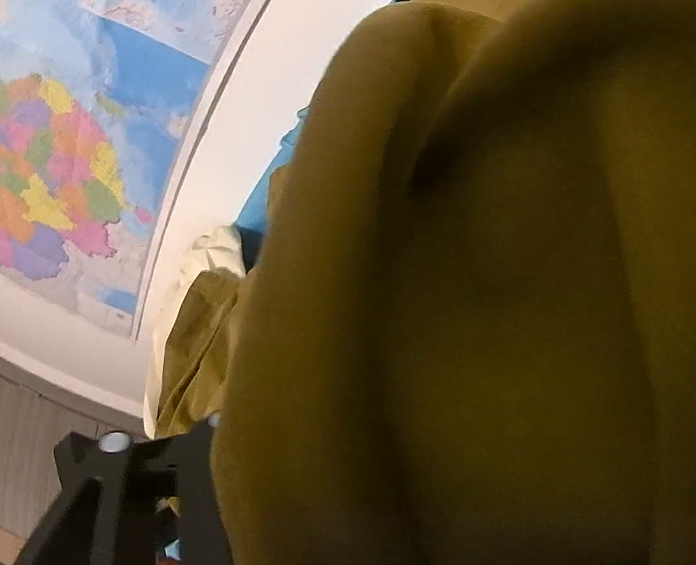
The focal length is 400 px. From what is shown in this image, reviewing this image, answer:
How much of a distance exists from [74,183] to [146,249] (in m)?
0.175

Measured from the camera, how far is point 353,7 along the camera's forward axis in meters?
0.296

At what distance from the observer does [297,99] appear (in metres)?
0.383

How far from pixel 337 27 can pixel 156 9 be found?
18.8 centimetres

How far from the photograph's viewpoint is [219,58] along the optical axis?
34.3 centimetres

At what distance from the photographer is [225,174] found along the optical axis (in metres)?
0.475

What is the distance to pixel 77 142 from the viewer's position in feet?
1.406

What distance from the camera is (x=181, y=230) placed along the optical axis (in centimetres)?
56.8

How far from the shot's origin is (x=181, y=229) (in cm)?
56.8

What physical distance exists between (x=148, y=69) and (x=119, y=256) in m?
0.395

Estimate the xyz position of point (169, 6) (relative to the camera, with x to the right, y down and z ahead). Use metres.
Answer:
(-0.185, -0.263, 0.291)

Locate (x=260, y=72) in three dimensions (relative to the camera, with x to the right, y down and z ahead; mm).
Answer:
(-94, -211, 358)

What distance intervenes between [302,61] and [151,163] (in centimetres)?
25.2

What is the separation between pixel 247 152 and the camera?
0.446 metres

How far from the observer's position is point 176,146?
1.442 feet

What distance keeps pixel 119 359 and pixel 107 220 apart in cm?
68.6

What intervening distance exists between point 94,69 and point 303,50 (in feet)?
0.837

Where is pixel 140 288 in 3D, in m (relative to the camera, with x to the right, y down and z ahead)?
(-0.417, 0.018, 0.724)
